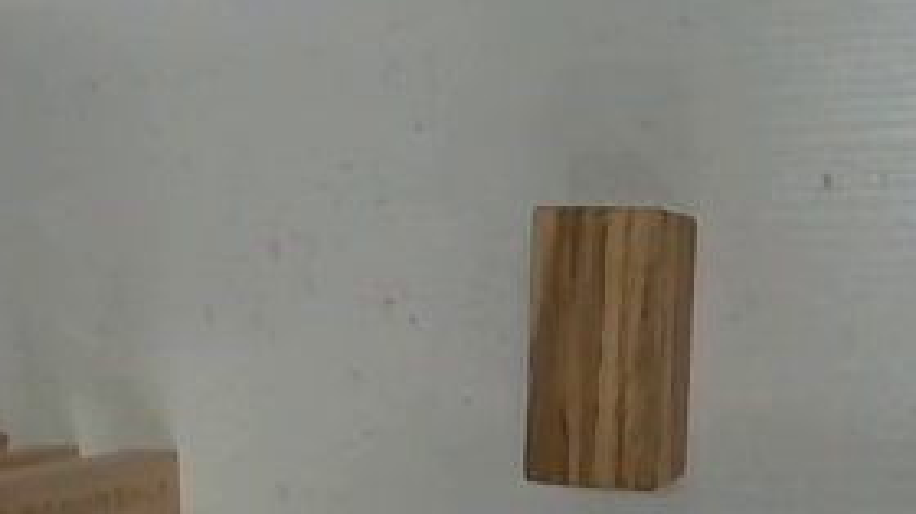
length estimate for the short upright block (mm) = 59
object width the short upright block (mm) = 35
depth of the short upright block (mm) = 274
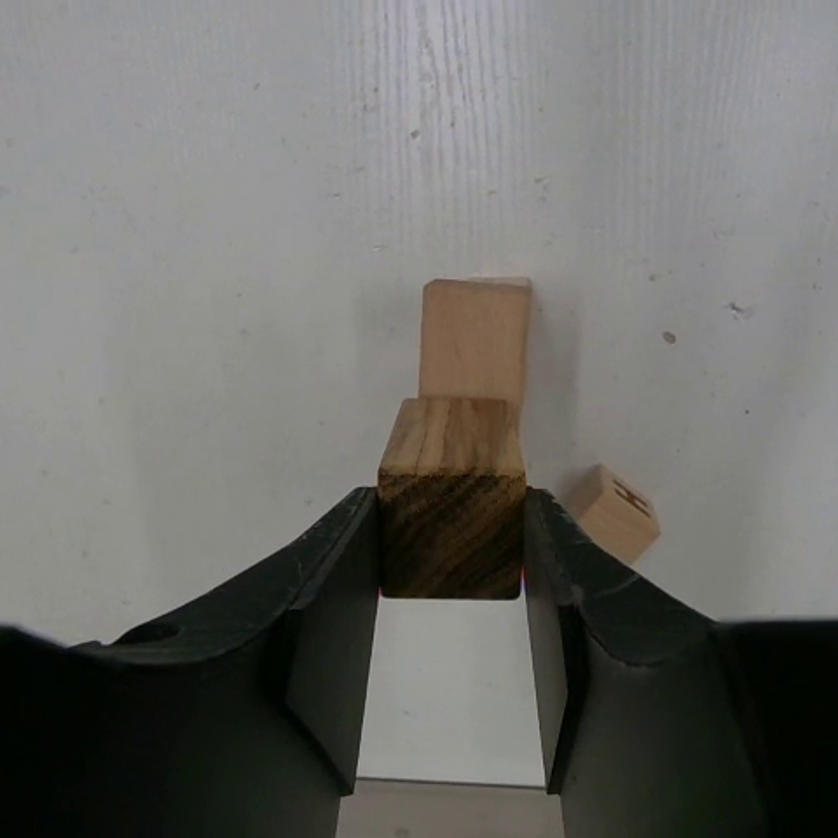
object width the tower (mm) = 29
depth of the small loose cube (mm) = 267
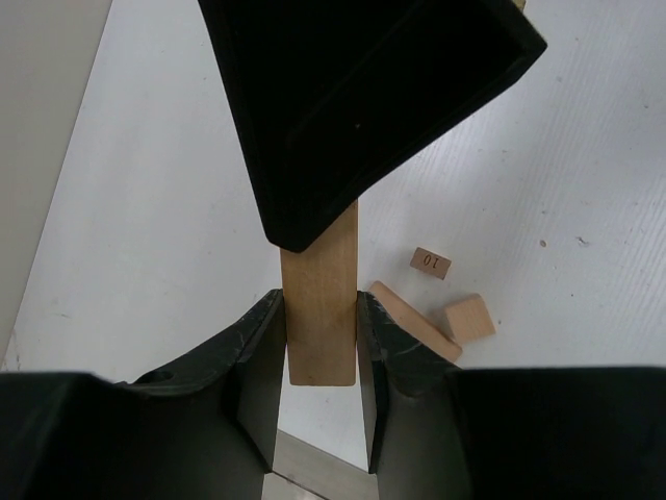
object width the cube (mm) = 30
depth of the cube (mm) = 304
